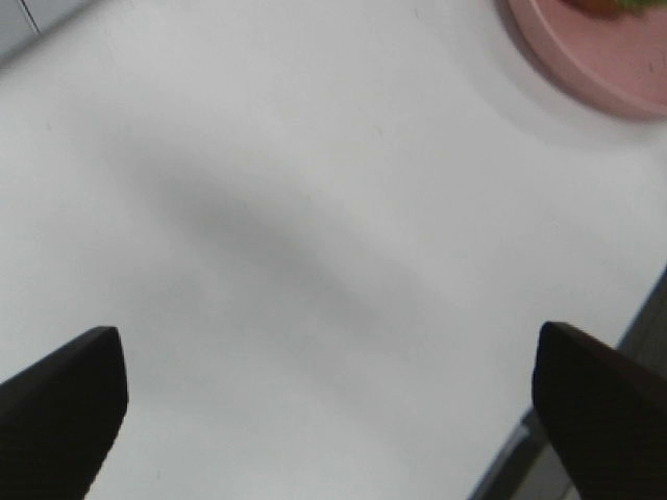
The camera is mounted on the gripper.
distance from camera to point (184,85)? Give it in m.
Approximately 0.286 metres.
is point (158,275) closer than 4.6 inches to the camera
No
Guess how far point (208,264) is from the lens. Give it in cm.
Roughly 26.8 centimetres from the viewpoint.
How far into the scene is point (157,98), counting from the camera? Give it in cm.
28.1 centimetres or so.
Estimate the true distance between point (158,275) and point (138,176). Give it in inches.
The distance is about 2.1 inches.
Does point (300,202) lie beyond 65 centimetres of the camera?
No
